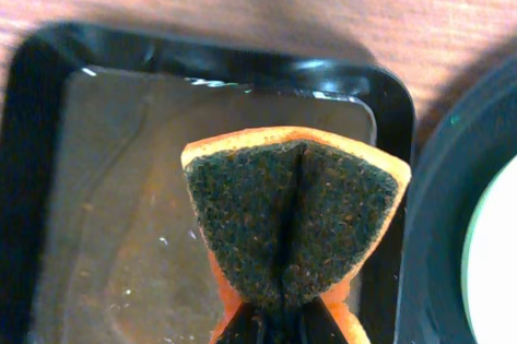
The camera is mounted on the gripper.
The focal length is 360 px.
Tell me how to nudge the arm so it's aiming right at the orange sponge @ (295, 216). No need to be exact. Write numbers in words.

Right zero inches, then up one inch

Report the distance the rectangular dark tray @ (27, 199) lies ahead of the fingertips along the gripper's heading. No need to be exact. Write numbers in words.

Three inches

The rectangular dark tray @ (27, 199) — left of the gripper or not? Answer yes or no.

Yes

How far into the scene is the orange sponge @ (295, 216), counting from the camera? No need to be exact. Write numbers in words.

Three inches

